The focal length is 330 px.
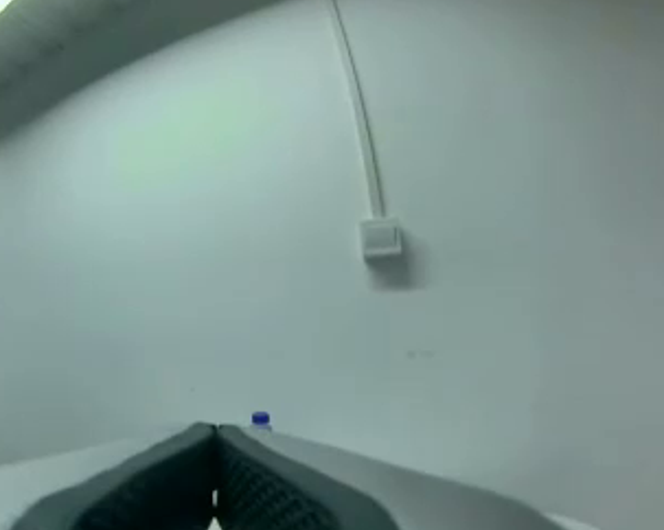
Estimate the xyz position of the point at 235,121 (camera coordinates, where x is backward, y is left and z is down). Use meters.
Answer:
(-1.004, 0.294, -0.476)

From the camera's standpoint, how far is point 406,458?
0.818 metres

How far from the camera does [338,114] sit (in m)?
0.973

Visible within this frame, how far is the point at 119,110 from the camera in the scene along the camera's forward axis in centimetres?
108.7

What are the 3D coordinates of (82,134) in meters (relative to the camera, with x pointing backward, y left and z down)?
(-1.102, 1.050, -0.589)

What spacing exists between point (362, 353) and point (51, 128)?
1696 millimetres

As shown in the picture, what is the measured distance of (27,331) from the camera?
3.396 feet

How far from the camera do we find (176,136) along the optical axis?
102.8 centimetres

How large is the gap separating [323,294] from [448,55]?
0.828 meters

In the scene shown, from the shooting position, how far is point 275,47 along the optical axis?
1.024 meters

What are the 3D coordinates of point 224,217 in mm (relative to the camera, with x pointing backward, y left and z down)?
(-965, 319, -145)

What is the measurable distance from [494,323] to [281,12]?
3.950 ft

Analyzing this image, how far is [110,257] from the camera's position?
1.006 metres

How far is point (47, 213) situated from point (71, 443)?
1.019 m

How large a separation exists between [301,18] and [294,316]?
101.4 cm

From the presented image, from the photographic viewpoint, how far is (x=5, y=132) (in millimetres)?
1217

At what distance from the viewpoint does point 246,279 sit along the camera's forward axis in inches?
36.47

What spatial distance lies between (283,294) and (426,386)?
436mm
